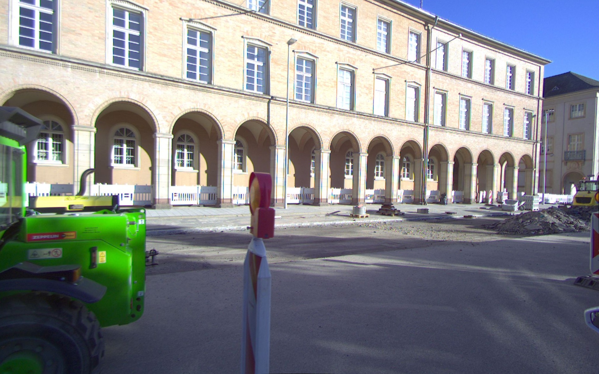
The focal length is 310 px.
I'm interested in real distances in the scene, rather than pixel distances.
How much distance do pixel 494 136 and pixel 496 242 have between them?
23.3 m

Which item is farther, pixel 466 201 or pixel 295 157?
pixel 466 201

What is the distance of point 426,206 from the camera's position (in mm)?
20697

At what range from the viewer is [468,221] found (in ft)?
49.9

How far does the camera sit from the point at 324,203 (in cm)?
1913

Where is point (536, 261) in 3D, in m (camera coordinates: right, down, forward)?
(5.02, 1.48, 6.57)

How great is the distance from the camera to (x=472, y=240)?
8845 millimetres

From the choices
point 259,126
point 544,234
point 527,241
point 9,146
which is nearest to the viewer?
point 9,146

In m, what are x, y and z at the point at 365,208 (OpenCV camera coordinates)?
(3.74, 1.08, 17.95)

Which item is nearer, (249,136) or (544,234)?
(544,234)

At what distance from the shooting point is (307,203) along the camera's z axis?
746 inches

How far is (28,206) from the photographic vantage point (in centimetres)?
247

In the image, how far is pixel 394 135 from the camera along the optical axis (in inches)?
870

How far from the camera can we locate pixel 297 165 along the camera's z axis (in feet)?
71.6

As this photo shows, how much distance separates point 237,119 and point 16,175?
46.7ft

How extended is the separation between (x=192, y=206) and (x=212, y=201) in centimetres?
164

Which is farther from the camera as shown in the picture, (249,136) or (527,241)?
(249,136)

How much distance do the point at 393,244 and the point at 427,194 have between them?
18.1 meters

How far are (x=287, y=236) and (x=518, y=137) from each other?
2913 cm

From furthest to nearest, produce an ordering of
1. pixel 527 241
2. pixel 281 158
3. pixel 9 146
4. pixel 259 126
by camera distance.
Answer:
pixel 259 126, pixel 281 158, pixel 527 241, pixel 9 146

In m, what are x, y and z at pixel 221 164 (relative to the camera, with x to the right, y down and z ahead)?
(-4.12, -1.24, 15.86)

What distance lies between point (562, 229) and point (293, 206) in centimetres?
1169

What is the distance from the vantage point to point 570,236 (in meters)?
10.2
